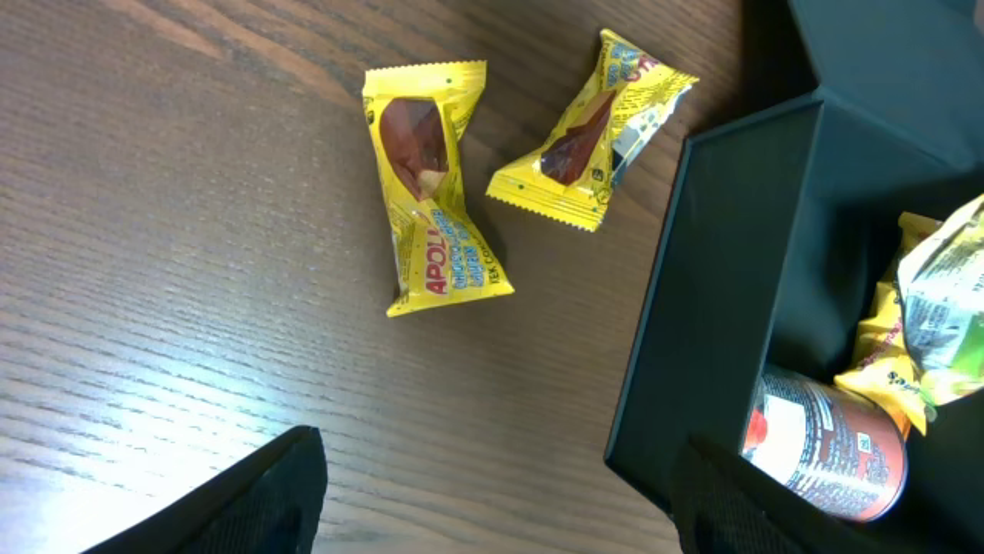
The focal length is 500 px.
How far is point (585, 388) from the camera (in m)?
0.26
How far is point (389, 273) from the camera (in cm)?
22.8
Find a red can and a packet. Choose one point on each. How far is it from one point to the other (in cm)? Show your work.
Red can: at (824, 443), depth ≈ 21.5 cm
Packet: at (418, 97), depth ≈ 20.7 cm
Offset in the image plane ≈ 22.9 cm
Depth offset = 21.5 - 20.7 = 0.8 cm
Straight-line distance = √(offset in the image plane² + depth offset²) = √(22.9² + 0.8²) = 22.9 cm
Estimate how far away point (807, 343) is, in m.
0.30
